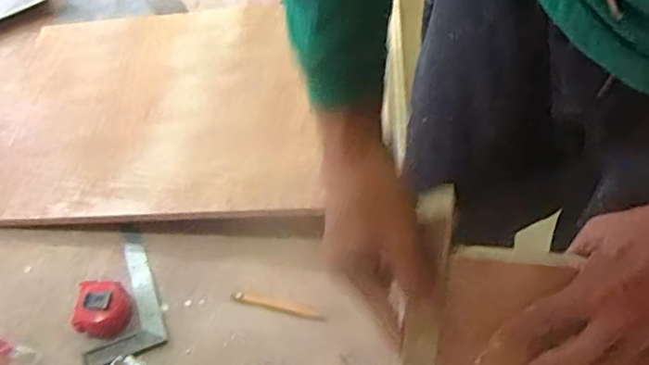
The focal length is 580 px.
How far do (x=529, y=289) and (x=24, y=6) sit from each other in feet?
3.719

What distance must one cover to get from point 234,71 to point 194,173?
190mm

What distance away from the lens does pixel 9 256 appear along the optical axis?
80.8 centimetres

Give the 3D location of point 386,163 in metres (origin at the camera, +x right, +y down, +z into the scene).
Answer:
(0.043, -0.013, 0.410)

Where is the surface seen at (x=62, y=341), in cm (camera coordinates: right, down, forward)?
(-32.9, 20.0, 73.2)

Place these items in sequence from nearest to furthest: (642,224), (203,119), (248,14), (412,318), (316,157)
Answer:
(642,224)
(412,318)
(316,157)
(203,119)
(248,14)

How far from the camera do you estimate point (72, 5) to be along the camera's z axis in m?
1.182

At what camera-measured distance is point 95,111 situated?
0.919m

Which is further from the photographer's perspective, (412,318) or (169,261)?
(169,261)

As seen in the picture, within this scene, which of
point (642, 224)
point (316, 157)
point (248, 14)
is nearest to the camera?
point (642, 224)

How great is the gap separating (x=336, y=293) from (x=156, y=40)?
0.539m

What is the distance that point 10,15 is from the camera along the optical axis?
3.731ft

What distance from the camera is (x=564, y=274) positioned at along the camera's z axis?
425mm

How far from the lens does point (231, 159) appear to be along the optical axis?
82.8cm

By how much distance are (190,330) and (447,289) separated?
39.9cm

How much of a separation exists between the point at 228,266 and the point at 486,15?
0.479 meters

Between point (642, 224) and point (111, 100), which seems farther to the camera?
point (111, 100)

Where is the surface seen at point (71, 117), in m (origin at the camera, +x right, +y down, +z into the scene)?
(-0.398, -0.103, 0.918)

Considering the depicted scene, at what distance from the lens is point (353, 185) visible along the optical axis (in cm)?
40.4

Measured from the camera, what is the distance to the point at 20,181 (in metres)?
0.859

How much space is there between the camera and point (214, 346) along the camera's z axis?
0.719 metres

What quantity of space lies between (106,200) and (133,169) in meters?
0.058
